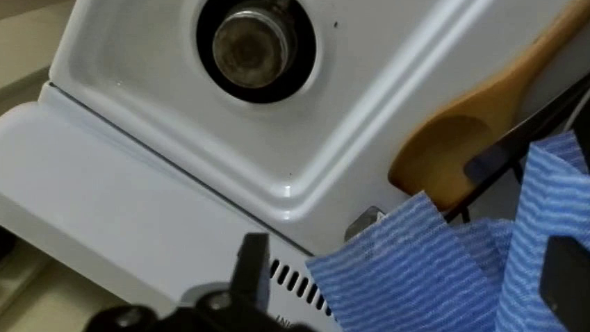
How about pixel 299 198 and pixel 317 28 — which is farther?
pixel 299 198

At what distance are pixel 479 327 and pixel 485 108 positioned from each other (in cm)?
15.6

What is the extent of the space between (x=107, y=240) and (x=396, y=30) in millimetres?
282

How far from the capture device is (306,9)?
40.7cm

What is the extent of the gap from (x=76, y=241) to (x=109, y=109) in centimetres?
12.4

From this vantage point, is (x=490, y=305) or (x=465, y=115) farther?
(x=465, y=115)

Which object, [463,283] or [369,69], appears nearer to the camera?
[463,283]

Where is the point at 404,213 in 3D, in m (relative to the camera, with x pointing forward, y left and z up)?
(0.335, -0.073, -0.032)

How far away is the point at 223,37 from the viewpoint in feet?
1.36

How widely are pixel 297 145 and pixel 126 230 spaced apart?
0.535 ft

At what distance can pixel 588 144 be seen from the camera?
11.91 inches

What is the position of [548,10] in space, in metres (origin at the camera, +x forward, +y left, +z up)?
(0.349, -0.172, 0.105)

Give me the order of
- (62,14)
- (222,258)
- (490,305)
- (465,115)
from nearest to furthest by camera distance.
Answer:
1. (490,305)
2. (465,115)
3. (222,258)
4. (62,14)

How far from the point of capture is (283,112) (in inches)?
17.63

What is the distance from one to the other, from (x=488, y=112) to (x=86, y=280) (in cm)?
37.8

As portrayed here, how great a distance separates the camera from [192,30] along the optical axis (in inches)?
17.06

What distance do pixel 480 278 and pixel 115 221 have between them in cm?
28.7

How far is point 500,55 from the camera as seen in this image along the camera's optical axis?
36.9 cm

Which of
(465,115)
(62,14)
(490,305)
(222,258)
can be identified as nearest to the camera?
(490,305)

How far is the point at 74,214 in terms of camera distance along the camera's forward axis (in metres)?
0.41

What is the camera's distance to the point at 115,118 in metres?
0.46

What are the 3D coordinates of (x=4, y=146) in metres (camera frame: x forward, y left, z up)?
(0.415, 0.232, 0.015)

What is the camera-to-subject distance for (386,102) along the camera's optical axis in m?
0.41
